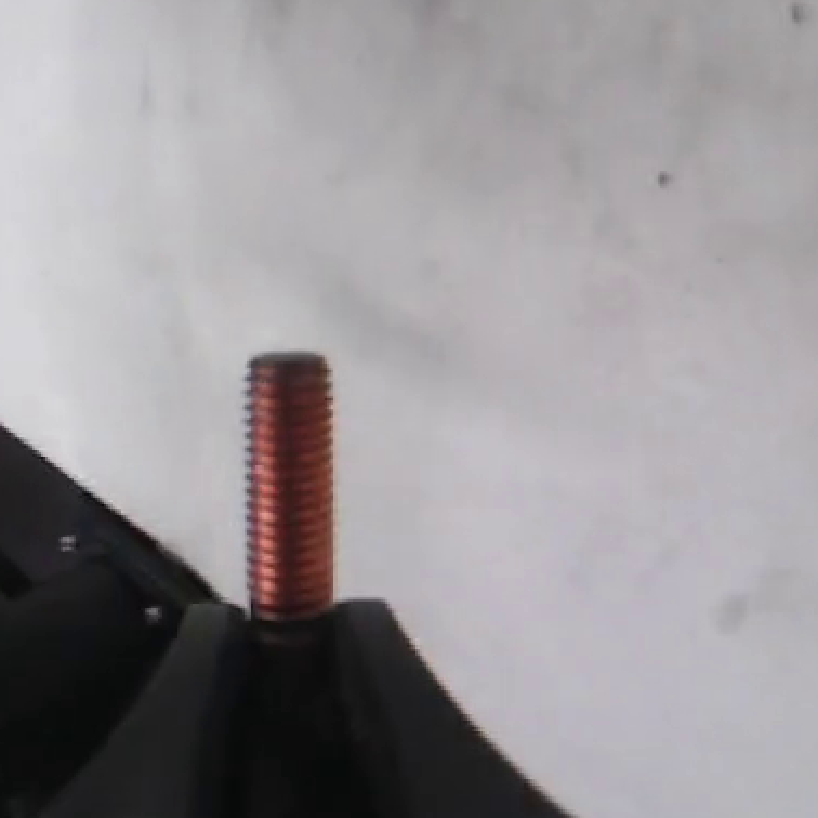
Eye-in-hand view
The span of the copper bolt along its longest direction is 1.1 inches.
